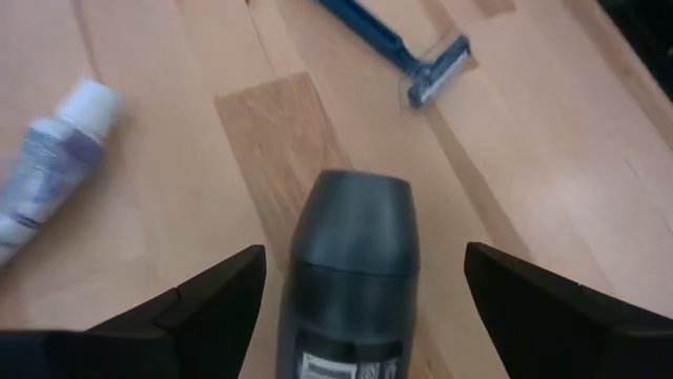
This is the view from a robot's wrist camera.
> If the gripper's lateral error is its position minus the white tube's, with leftward positive in the camera view, is that error negative or positive?
negative
> Of two statements, 'the white tube is left of the centre' and 'the white tube is right of the centre', which is false, the second or the first?
the second
